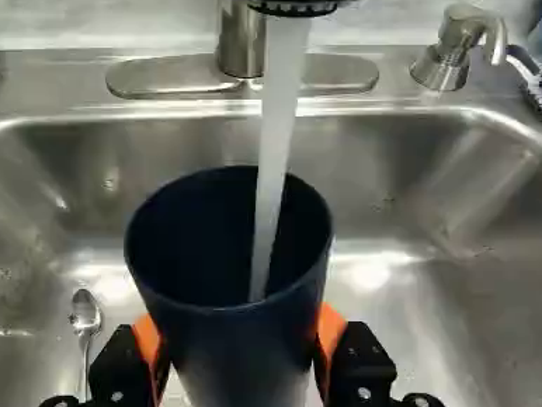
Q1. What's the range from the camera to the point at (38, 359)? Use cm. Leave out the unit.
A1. 31.4

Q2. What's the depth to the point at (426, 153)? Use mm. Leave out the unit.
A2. 363

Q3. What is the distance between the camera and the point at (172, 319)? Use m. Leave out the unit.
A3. 0.100

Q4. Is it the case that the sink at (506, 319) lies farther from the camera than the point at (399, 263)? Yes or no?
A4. No

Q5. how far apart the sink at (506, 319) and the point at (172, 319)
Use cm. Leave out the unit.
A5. 37.4

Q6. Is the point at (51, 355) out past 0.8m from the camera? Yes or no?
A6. No

